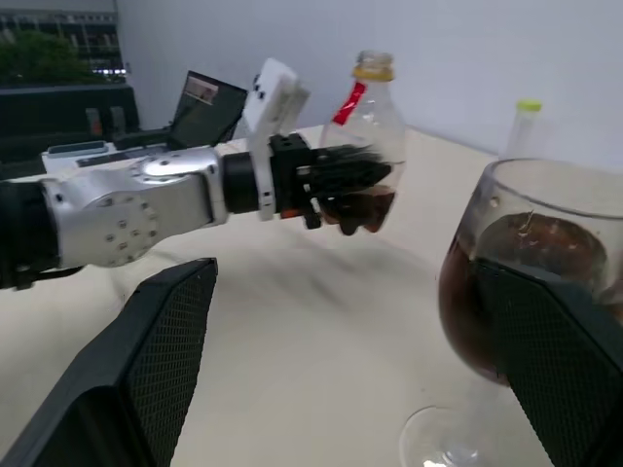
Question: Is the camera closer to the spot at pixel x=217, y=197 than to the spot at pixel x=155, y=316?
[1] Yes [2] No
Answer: [2]

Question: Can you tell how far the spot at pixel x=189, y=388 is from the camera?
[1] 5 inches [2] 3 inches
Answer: [2]

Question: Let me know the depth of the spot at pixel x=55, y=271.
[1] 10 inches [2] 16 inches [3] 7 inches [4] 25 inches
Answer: [1]

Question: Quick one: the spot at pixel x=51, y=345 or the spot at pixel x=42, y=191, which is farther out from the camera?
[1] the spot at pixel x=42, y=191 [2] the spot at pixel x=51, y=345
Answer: [2]

